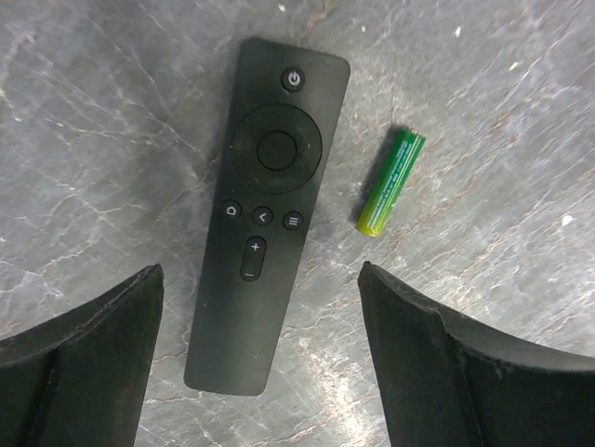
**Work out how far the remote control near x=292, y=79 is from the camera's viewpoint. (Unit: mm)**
Approx. 132 millimetres

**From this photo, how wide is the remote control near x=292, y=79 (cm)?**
Approx. 3.7 centimetres

